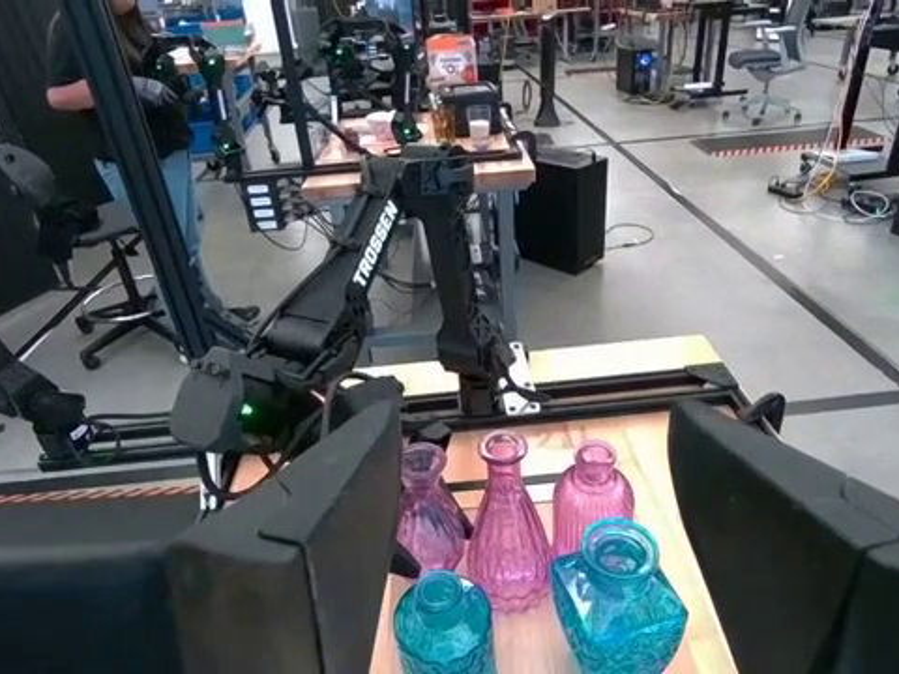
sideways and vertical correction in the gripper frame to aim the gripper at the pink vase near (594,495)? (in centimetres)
right by 8.3 / down by 21.7
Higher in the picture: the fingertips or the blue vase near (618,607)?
the fingertips
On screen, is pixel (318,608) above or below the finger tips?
below
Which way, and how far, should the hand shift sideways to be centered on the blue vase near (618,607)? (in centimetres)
right by 7.9
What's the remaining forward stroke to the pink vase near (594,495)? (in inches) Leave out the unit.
11.4
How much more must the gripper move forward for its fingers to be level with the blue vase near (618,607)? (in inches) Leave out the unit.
7.4
